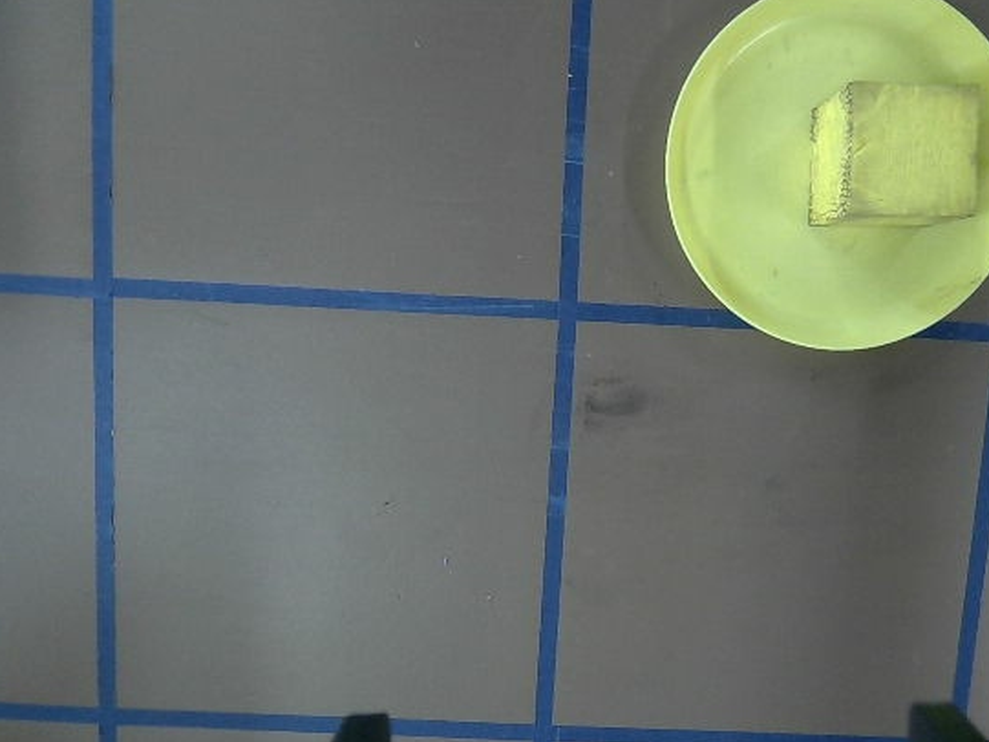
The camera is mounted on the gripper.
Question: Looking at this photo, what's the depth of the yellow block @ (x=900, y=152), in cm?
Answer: ~39.0 cm

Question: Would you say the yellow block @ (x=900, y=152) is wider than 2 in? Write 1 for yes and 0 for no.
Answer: 1

